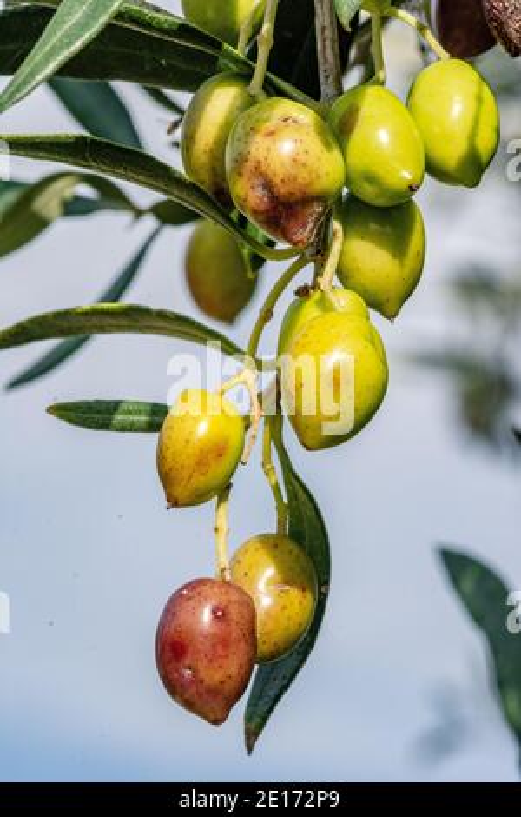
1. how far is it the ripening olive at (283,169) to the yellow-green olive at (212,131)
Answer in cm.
Looks like 2.2 cm.
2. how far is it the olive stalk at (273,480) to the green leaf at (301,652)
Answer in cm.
Looks like 4.6 cm.
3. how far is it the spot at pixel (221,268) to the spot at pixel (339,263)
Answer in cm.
Looks like 9.1 cm.
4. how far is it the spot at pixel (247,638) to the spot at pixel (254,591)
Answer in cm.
Looks like 1.2 cm.
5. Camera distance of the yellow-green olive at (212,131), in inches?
That's 17.0 in.
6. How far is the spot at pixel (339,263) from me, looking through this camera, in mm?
Approximately 433 mm.
